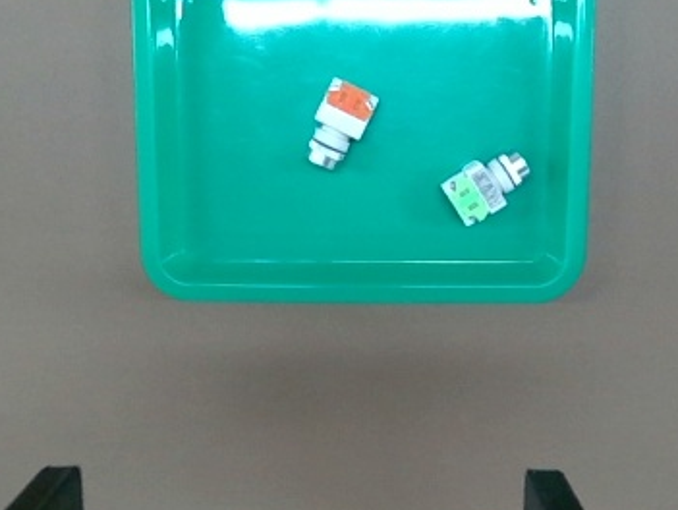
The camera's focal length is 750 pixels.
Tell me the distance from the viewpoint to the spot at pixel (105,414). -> 621 mm
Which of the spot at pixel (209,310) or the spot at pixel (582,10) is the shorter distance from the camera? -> the spot at pixel (582,10)
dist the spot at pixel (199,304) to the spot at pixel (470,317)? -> 214 mm
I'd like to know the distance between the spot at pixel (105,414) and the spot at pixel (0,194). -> 195 mm
